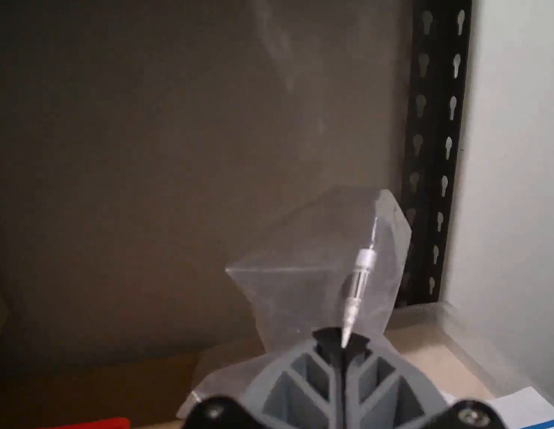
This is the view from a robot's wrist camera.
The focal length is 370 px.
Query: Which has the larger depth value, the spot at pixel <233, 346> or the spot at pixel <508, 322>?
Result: the spot at pixel <508, 322>
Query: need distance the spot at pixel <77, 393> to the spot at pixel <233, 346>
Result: 148 mm
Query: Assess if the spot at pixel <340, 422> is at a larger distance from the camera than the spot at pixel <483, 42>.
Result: no
